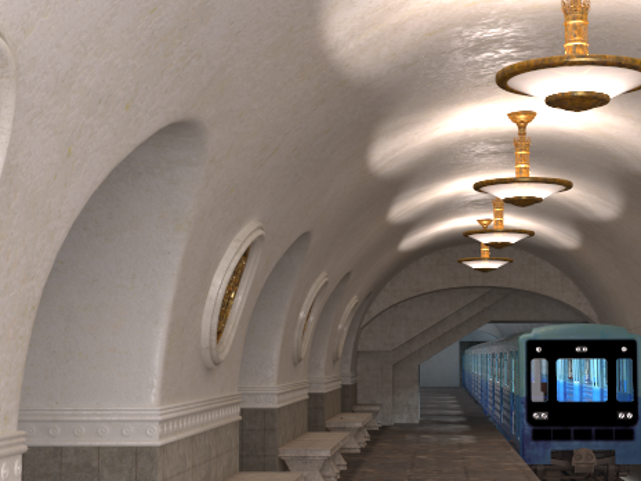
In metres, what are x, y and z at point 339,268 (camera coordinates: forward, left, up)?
(17.15, -0.27, -0.40)

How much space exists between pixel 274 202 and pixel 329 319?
9997 mm

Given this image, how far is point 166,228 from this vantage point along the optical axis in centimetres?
796

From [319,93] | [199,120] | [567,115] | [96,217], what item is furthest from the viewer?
[567,115]

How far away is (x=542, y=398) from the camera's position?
20886 mm

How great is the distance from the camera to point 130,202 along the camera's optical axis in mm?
7836

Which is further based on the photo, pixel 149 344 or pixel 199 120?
pixel 149 344

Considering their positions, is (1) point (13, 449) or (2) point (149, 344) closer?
(1) point (13, 449)

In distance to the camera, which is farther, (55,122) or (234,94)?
(234,94)

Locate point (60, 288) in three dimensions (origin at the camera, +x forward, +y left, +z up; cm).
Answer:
(822, 171, -31)

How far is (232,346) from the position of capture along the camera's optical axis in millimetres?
10878

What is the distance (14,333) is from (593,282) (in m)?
19.7

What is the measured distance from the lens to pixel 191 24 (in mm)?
5711

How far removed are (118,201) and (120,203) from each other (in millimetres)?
29

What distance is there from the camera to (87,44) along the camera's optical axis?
4.89 metres

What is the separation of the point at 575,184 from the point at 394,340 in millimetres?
11699

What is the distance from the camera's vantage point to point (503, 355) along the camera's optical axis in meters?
25.9

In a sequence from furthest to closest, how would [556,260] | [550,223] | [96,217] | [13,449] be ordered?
[556,260]
[550,223]
[96,217]
[13,449]

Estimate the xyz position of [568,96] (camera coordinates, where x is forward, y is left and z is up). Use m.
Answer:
(7.29, -1.49, 0.87)

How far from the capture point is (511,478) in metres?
15.5

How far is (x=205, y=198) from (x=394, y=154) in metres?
5.00

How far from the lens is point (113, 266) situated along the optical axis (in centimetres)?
814

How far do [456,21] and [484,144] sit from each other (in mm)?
5545
